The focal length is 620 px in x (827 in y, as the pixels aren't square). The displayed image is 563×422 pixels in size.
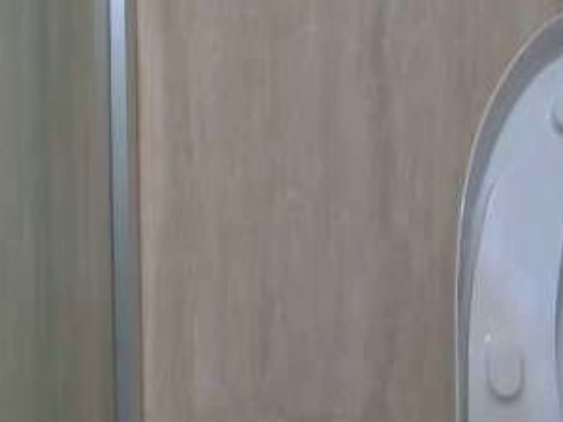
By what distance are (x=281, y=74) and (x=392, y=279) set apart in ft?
0.89

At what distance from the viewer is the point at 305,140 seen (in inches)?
34.51

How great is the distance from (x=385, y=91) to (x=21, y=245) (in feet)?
1.67

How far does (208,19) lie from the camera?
89.4 cm

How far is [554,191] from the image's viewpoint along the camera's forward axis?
23.03 inches

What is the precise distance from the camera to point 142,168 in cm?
88.7

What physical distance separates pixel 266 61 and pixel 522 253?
17.53 inches

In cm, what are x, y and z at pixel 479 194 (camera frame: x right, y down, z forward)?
(19.4, -1.1, 59.5)

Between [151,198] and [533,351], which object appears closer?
[533,351]

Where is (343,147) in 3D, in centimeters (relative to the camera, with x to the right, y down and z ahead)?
(8.8, -6.5, 87.3)

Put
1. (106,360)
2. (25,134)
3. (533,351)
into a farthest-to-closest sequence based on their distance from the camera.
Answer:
(106,360)
(25,134)
(533,351)

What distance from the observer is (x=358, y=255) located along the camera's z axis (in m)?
0.86

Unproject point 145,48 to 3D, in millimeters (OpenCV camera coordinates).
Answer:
(-195, -174, 898)

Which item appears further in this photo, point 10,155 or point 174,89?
point 174,89

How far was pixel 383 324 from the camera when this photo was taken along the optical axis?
33.50 inches

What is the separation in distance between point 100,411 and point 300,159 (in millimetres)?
380

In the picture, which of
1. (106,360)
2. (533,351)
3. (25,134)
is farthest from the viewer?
(106,360)

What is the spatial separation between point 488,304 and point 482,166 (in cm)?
10.7

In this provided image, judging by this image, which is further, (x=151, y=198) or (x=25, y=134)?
(x=151, y=198)

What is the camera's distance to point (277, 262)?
86.6cm

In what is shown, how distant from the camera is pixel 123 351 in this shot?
0.86 metres

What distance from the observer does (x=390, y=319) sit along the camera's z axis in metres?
0.85

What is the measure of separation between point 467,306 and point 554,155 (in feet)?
0.47
